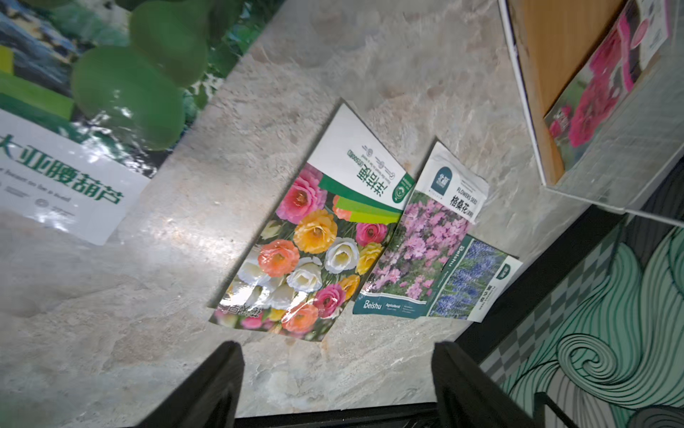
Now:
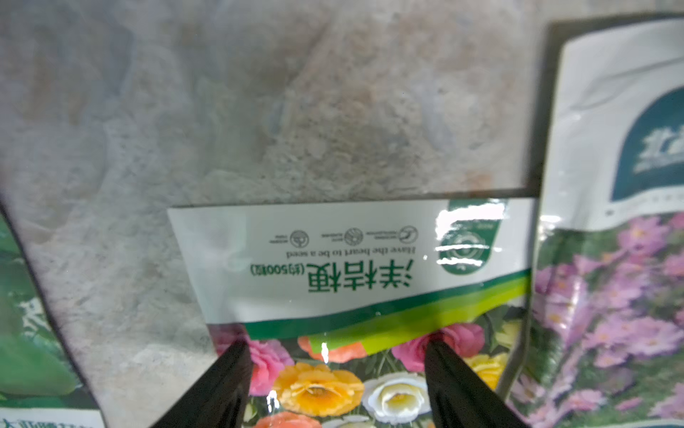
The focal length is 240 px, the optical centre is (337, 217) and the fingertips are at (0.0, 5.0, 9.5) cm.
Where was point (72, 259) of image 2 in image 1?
[262, 79]
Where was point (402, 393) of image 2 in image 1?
[345, 253]
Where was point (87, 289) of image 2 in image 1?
[250, 98]
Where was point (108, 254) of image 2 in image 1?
[282, 92]
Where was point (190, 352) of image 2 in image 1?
[266, 171]
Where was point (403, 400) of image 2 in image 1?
[343, 257]
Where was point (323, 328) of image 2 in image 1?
[346, 196]
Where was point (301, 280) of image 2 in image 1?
[358, 169]
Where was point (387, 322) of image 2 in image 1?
[365, 209]
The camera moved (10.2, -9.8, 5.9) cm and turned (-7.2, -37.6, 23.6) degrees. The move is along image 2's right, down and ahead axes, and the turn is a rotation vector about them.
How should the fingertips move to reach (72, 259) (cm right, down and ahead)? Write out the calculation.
Same point in image 1: (262, 79)
Lens distortion: small
Without the rotation = (262, 79) rotated by (7.2, 37.6, -23.6) degrees = (363, 56)
Parallax in x = 363 - 72 = 291 px
Pixels from centre = 363 - 337 = 26 px
Depth = (focal length · move right - pixels from centre · move ahead) / parallax = (240 · 10.2 - 26 · 5.9) / 291 = (2448 - 153.4) / 291 = 2294.6 / 291 = 7.9 cm
Right of the camera = (x - centre x) · depth / focal length = (72 - 337) · 7.9 / 240 = -8.7 cm
Down from the camera = (y - centre y) · depth / focal length = (259 - 217) · 7.9 / 240 = 1.4 cm
Offset = (right, down, depth) - fingertips = (-8.7, 1.4, 7.9) - (0.0, 5.0, 9.5) = (-8.7, -3.6, -1.6) cm
Between the fingers? no
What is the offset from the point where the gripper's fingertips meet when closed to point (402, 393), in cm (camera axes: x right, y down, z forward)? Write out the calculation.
Same point in image 1: (345, 253)
Lens distortion: small
Without the rotation = (345, 253) rotated by (7.2, 37.6, -23.6) degrees = (541, 181)
Parallax in y = 181 - 393 = -212 px
Pixels from centre = 181 - 217 = -36 px
Depth = (focal length · move down - pixels from centre · move ahead) / parallax = (240 · (-9.8) - (-36) · 5.9) / (-212) = (-2352 - (-212.4)) / (-212) = -2139.6 / (-212) = 10.1 cm
Right of the camera ≈ 2.7 cm
Down from the camera ≈ 6.9 cm
Offset = (right, down, depth) - fingertips = (2.7, 6.9, 10.1) - (0.0, 5.0, 9.5) = (2.7, 1.9, 0.6) cm
Between the fingers? no
